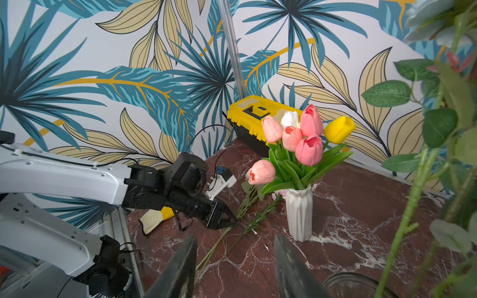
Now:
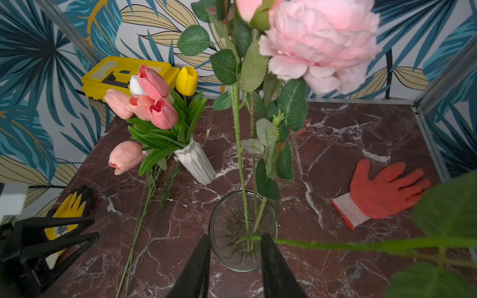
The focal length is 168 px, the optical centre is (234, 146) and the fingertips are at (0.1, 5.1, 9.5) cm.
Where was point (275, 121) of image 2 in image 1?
out of view
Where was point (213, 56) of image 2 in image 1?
[430, 112]
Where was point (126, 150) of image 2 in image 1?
[266, 167]
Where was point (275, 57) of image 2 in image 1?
out of view
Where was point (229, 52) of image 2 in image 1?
[450, 112]
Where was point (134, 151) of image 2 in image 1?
[271, 171]
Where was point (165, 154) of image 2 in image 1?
[282, 187]
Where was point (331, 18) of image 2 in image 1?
out of view
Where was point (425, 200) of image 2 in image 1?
out of view
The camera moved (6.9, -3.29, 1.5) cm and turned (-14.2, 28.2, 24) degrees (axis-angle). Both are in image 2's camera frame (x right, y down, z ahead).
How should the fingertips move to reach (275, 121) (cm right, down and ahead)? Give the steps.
Match in image 1: out of view, so can't triangulate
Depth ≈ 14.2 cm
Right of the camera = (x - centre x) * depth / focal length = (275 - 234) * 14.2 / 168 = 3.5 cm
Down from the camera = (y - centre y) * depth / focal length = (121 - 146) * 14.2 / 168 = -2.1 cm
Offset = (right, down, depth) - fingertips = (3.5, -2.1, 14.2) - (0.1, 5.1, 9.5) = (3.4, -7.2, 4.7) cm
Between the fingers? no
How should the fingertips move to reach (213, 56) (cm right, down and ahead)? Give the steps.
Match in image 1: (430, 112)
Lens distortion: small
Without the rotation = (430, 112) rotated by (14.2, -28.2, -24) degrees = (282, 36)
Parallax in x = 282 - 213 = 69 px
Pixels from centre = 282 - 234 = 48 px
Depth = (focal length * move right - pixels from centre * move ahead) / parallax = (168 * 6.9 - 48 * 1.5) / 69 = (1159.2 - 72) / 69 = 1087.2 / 69 = 15.8 cm
Right of the camera ≈ -1.9 cm
Down from the camera ≈ -7.9 cm
Offset = (right, down, depth) - fingertips = (-1.9, -7.9, 15.8) - (0.1, 5.1, 9.5) = (-2.0, -13.0, 6.3) cm
Between the fingers? no
